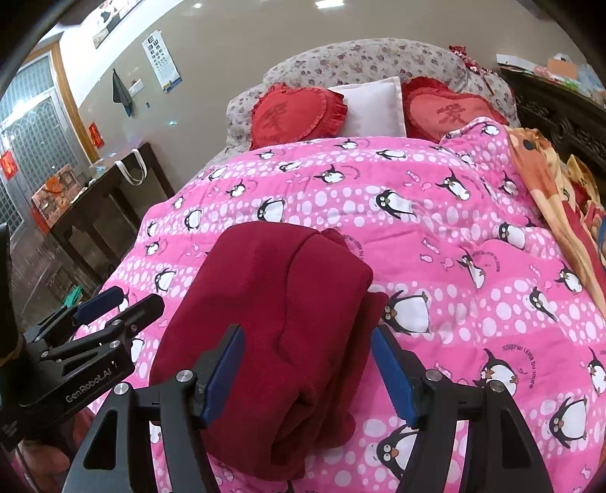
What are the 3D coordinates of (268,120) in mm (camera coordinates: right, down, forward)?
(-134, -550, 731)

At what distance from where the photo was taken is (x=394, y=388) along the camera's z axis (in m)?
0.079

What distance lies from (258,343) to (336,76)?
3.200ft

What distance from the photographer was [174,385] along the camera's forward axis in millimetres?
65

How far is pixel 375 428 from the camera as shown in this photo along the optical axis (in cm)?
15.0

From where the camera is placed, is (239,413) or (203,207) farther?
(203,207)

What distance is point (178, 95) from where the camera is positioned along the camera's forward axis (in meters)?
1.061

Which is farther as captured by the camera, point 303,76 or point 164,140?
point 164,140

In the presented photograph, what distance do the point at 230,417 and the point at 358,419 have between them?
0.108m

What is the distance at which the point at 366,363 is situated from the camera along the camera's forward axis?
0.586 feet

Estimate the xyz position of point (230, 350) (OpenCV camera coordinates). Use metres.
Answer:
(-0.032, 0.035, 0.094)

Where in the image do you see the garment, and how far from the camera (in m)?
(272,304), 0.197 m

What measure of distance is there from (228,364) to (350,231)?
230 millimetres

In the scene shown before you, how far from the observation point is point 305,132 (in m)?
0.659

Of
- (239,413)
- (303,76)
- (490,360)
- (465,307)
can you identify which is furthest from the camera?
(303,76)

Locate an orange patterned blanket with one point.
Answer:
[549,182]

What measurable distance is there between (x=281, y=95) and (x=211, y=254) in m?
0.757

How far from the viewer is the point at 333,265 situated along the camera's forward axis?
0.195 m

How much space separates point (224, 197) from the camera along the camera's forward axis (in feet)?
1.372
